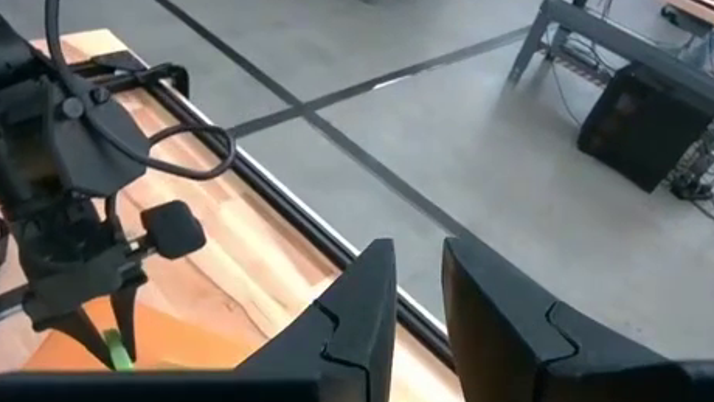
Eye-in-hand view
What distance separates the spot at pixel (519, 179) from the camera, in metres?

~2.377 metres

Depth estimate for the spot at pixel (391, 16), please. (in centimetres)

~333.2 centimetres

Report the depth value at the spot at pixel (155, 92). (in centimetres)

~80.6 centimetres

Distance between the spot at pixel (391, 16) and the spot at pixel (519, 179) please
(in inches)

~61.7 inches

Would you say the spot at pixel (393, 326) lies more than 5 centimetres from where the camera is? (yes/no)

yes

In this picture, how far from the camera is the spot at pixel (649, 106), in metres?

~2.327 metres

